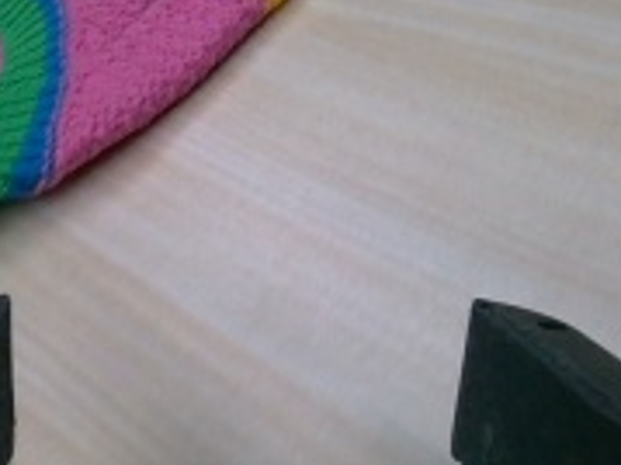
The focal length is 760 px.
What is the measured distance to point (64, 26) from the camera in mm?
196

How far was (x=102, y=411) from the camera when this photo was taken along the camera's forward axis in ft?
0.450

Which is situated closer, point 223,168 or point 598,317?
point 598,317

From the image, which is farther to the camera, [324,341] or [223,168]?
[223,168]

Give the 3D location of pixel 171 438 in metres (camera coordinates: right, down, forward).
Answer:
(-0.025, 0.037, 0.131)

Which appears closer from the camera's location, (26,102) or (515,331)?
(515,331)

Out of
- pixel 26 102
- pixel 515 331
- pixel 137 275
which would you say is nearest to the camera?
pixel 515 331

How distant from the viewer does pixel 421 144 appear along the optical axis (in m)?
0.160

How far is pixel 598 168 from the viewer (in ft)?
0.489

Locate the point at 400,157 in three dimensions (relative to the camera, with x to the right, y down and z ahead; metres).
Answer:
(0.017, -0.015, 0.159)

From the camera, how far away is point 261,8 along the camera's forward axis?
18.8 centimetres

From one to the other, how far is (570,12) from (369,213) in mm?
63

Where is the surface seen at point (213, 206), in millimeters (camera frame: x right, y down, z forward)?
(-21, -5, 161)

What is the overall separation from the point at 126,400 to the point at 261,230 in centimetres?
4.4

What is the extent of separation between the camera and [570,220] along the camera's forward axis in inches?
5.66

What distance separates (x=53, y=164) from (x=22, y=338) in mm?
40

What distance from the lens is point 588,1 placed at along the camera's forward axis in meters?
0.174

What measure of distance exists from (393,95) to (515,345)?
0.093 m

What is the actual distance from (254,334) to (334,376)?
0.057 ft

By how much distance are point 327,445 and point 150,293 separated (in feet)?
0.161

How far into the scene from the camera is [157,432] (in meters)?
0.133

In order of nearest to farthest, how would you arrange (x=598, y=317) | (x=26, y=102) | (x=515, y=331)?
(x=515, y=331) → (x=598, y=317) → (x=26, y=102)

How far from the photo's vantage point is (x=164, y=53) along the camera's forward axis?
7.11 inches
